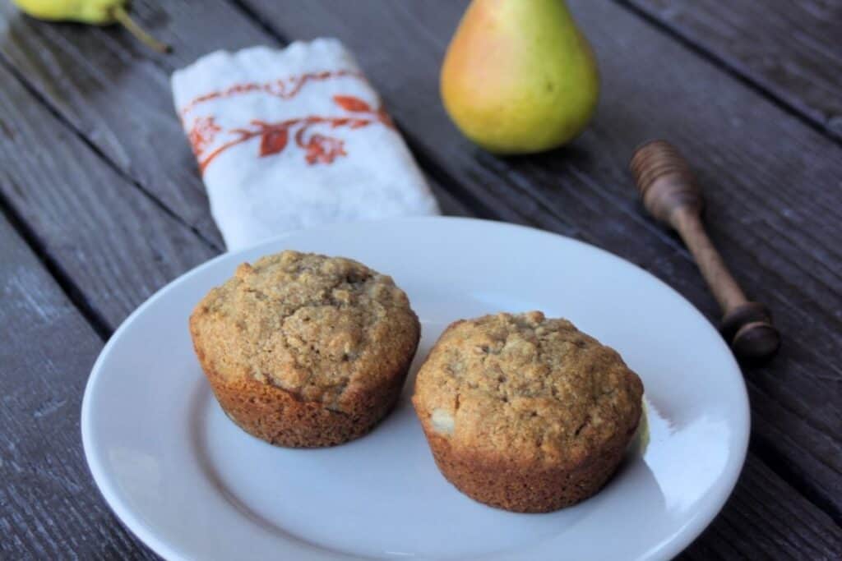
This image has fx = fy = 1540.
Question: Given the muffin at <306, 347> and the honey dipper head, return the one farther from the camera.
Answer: I'd go with the honey dipper head.

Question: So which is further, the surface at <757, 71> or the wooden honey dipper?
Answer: That would be the surface at <757, 71>.

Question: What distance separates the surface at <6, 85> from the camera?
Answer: Approximately 0.699 m.

